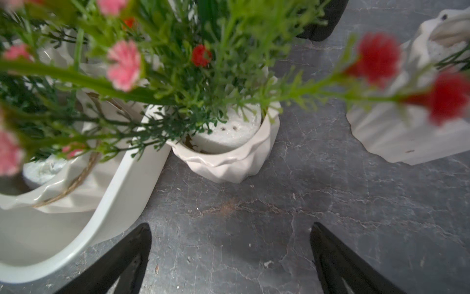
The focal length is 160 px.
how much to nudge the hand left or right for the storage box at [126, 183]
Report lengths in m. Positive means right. -0.075
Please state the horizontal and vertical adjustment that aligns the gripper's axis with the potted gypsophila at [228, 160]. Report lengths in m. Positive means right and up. -0.002, 0.035
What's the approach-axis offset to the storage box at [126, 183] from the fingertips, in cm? 2.9
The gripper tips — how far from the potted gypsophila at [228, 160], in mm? 41
